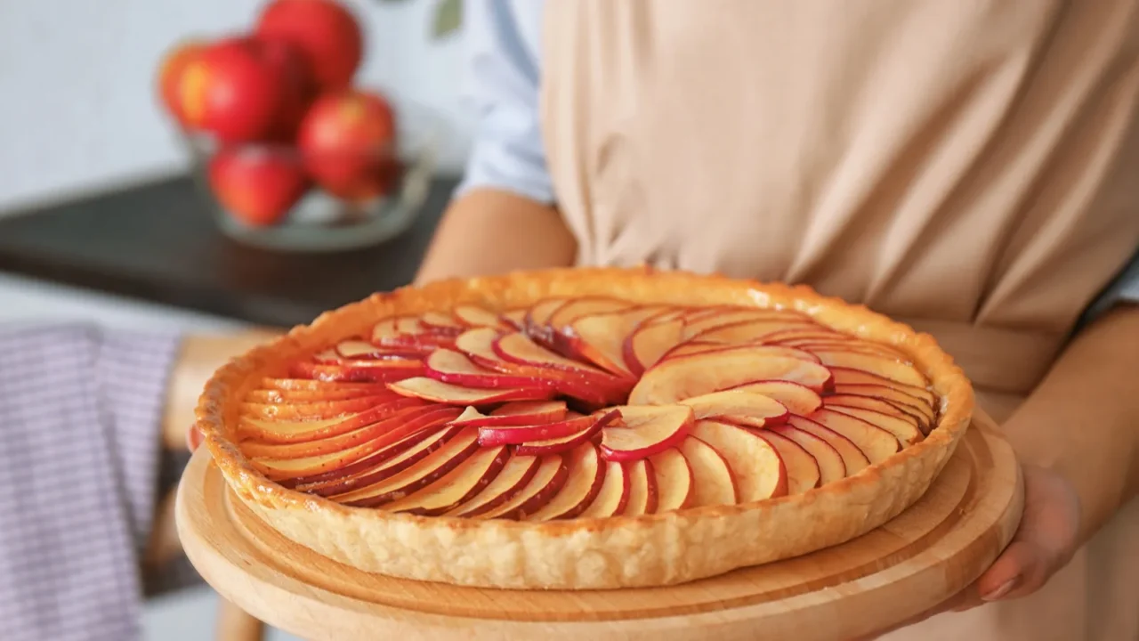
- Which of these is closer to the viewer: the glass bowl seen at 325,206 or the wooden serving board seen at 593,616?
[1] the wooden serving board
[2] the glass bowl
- [1] the wooden serving board
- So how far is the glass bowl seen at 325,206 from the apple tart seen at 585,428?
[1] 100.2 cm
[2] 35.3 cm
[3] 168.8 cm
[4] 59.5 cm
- [4] 59.5 cm
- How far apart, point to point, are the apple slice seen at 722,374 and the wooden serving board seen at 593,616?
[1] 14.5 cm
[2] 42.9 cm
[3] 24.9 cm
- [1] 14.5 cm
